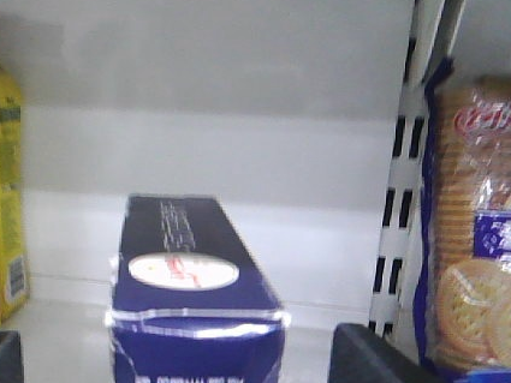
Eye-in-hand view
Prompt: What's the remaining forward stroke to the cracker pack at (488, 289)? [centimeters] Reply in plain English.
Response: To be level with the cracker pack at (488, 289), the gripper must still advance 18.6 cm.

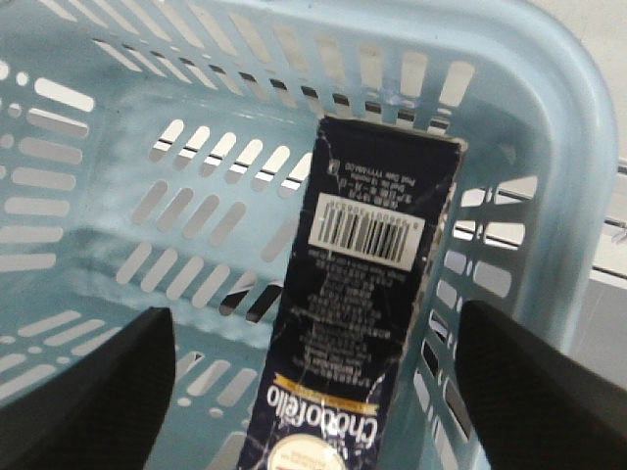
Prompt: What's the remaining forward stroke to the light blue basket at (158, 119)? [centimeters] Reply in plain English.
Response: To be level with the light blue basket at (158, 119), the gripper must still advance 21.2 cm.

